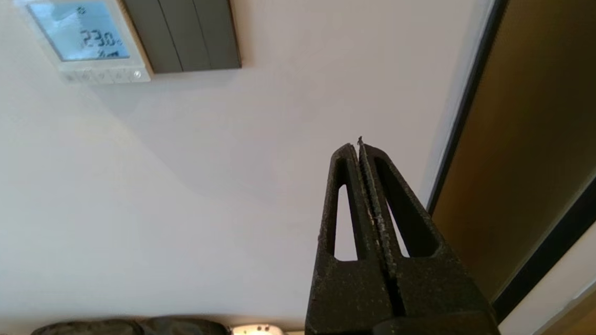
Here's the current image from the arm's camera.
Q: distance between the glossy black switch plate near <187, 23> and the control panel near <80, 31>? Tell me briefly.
Looks like 4.0 in.
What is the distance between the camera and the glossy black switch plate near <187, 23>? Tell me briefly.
Around 13.2 in.
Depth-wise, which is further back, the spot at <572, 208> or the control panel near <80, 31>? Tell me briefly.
That's the spot at <572, 208>.
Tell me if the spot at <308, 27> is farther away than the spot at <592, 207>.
no
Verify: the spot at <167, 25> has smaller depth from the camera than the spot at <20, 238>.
yes
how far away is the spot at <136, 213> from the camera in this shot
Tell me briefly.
21.7 in from the camera.
